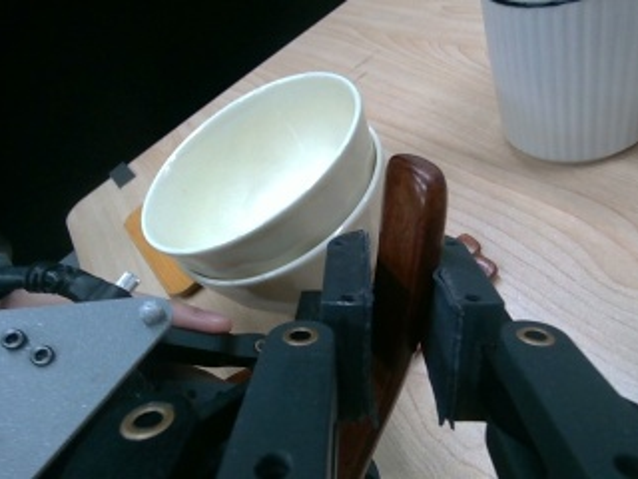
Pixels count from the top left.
- The surface at (180, 140) is it farther from camera than the dark wooden spoon seen at (411, 248)? Yes or no?
- Yes
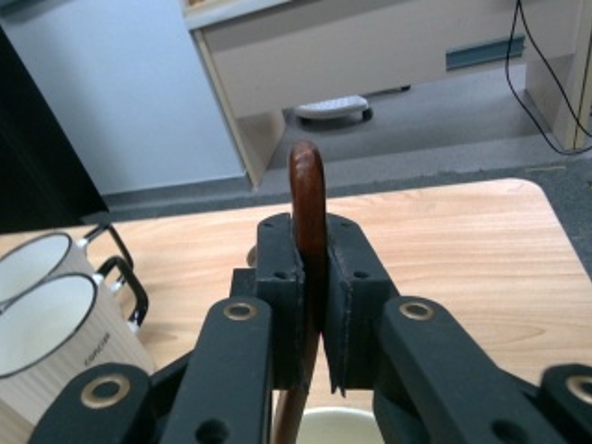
- The surface at (36, 23) is it farther from camera than the surface at (98, 272)? Yes or no?
- Yes
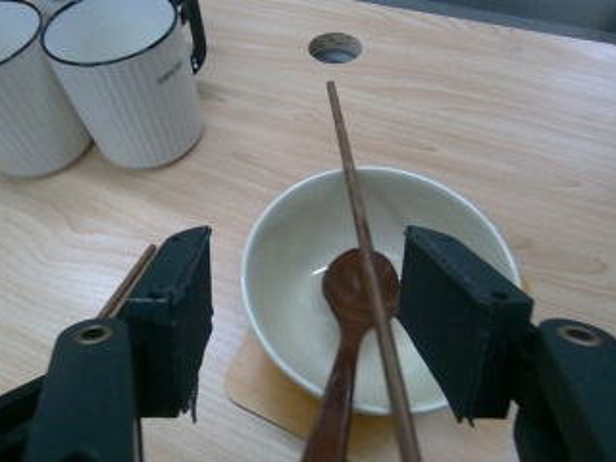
- The surface at (181, 49) is it farther from camera than the brown wooden spoon seen at (355, 289)? Yes or no?
- Yes
